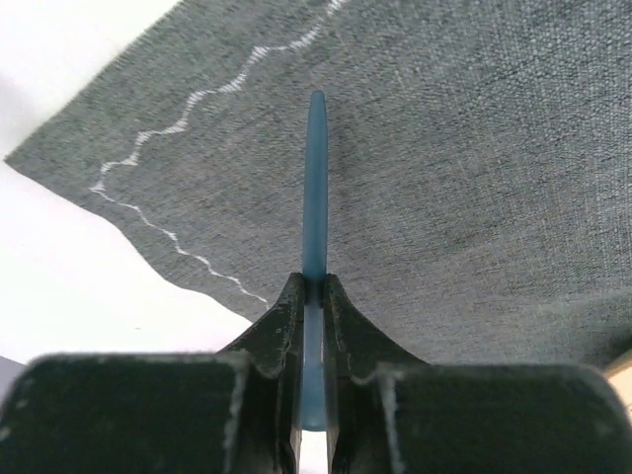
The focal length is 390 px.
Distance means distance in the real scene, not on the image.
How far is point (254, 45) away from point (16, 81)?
7.6 centimetres

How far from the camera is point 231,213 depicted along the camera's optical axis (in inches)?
5.91

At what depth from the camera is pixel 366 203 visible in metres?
0.141

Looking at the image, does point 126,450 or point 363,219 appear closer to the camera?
point 126,450

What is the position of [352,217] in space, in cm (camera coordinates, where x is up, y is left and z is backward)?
(0.7, -1.3, -14.8)

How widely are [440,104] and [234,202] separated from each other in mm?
80

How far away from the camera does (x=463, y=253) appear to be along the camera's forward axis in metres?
0.157

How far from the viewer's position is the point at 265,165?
0.131m

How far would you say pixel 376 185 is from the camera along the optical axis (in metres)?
0.134

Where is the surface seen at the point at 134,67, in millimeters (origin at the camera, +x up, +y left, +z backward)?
(47, 52, -107)

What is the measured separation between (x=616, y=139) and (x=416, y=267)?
8.2 cm

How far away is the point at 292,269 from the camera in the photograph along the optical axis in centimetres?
17.8

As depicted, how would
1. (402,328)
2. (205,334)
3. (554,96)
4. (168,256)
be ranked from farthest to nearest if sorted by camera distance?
(205,334)
(402,328)
(168,256)
(554,96)

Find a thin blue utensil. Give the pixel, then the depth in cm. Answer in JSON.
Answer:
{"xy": [316, 178], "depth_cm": 12.5}

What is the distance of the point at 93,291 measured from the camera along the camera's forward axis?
219 millimetres

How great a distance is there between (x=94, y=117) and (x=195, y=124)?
0.108ft

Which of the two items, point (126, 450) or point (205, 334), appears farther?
point (205, 334)

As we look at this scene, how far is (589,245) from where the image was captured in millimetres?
145
